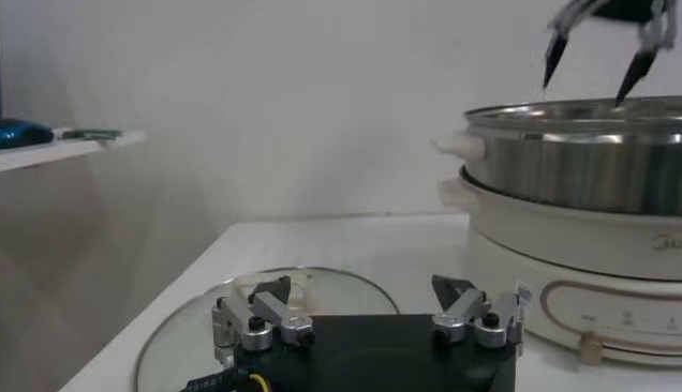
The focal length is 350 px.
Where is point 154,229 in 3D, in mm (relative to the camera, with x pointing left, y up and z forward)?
(424, -77, 802)

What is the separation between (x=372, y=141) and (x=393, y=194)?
117 mm

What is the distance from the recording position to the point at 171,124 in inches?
28.66

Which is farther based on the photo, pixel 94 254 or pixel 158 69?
pixel 94 254

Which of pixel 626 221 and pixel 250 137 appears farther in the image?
pixel 250 137

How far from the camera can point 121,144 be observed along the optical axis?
0.543 meters

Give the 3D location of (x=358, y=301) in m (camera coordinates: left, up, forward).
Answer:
(-0.022, -0.131, 0.439)

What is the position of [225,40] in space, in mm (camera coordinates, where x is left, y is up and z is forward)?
(218, 295, 672)

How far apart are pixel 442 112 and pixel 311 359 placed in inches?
24.01

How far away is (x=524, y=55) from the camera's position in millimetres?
633

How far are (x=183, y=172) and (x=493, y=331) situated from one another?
73.3 cm

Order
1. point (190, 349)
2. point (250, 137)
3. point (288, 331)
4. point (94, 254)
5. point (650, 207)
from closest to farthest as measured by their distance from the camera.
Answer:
point (288, 331)
point (650, 207)
point (190, 349)
point (250, 137)
point (94, 254)

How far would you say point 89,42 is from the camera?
693 millimetres

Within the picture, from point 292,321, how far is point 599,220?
0.262 m

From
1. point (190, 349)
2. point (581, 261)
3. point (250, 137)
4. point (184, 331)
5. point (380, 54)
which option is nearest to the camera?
point (581, 261)

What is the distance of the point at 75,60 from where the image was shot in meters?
0.705

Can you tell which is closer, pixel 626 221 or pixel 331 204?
pixel 626 221

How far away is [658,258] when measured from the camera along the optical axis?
274 mm

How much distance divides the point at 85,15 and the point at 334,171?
56.4cm

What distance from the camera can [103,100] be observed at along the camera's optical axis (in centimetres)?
72.4

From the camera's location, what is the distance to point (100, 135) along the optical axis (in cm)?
52.5

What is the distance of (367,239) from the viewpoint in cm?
63.6

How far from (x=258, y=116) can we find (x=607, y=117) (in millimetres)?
573
